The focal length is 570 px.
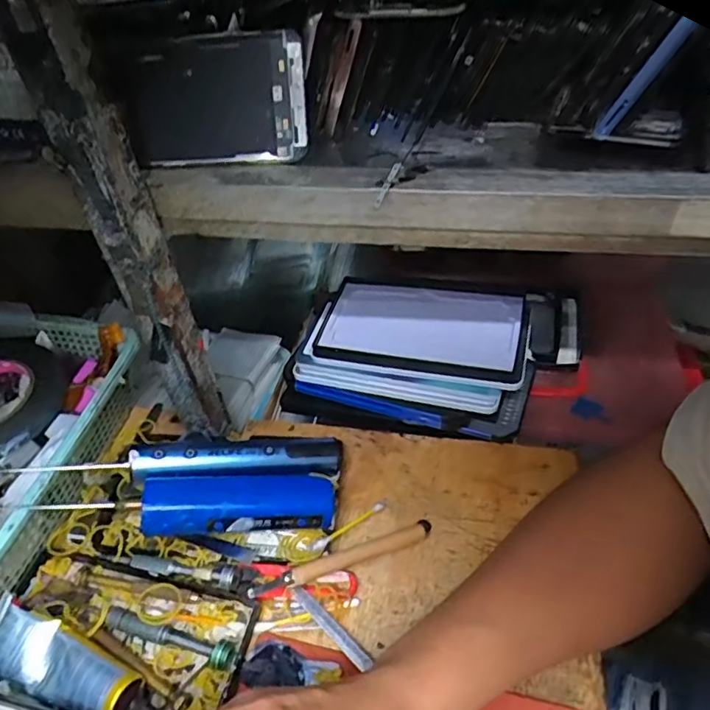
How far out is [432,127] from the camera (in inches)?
14.02

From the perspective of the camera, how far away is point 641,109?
0.28 m

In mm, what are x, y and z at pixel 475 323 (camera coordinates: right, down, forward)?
(102, -27, 482)

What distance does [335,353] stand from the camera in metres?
0.47

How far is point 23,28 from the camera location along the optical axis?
10.12 inches

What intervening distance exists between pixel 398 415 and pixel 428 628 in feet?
0.63

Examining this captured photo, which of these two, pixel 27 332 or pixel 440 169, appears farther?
pixel 27 332

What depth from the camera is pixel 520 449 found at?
0.45 metres

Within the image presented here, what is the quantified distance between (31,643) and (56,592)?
46mm

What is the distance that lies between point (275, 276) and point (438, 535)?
447 mm

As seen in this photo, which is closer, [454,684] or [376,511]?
[454,684]

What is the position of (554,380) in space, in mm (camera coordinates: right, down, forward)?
(184, 23, 524)

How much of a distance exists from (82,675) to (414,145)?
37.8 cm

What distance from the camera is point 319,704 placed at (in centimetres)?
25.5

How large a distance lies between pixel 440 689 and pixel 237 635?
147 mm

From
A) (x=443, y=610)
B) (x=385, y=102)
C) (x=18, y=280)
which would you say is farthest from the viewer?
(x=18, y=280)

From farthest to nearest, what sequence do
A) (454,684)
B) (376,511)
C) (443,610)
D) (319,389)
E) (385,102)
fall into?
(319,389) → (376,511) → (385,102) → (443,610) → (454,684)

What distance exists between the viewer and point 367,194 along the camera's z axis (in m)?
0.32

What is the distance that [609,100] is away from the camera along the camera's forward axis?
0.27 m

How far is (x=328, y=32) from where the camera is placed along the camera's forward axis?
12.65 inches

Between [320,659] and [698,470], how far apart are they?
0.25m

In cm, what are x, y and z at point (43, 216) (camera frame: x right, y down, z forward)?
(-21.0, -9.3, 38.3)

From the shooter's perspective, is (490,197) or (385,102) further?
(385,102)
